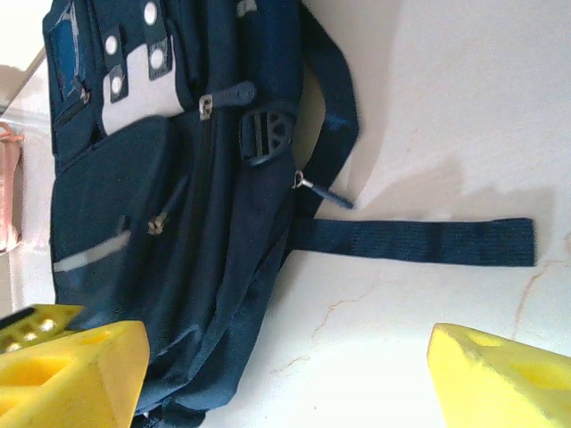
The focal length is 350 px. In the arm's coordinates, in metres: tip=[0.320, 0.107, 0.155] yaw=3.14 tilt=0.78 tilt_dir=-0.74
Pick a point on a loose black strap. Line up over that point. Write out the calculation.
Loose black strap: at (415, 241)
Going straight down, the gripper lands at: (426, 277)
Offset right in the image ≈ -0.006 m
Offset up in the image ≈ 0.022 m
Image right, in the arm's axes = (cos(yaw), sin(yaw)) = (cos(3.14), sin(3.14)) = (-1.000, 0.002)
Image up, in the arm's axes = (-sin(yaw), cos(yaw)) = (-0.002, -1.000)
Move = offset right × image right + offset up × image up = -0.006 × (-1.000, 0.002) + 0.022 × (-0.002, -1.000) = (0.006, -0.022) m
Goal = tip + move = (0.320, 0.107) + (0.006, -0.022) = (0.326, 0.085) m
Distance to move = √(0.006² + (-0.022)²) = 0.023 m
Already lined up (within 0.02 m)? 0.023 ≥ 0.02, so no
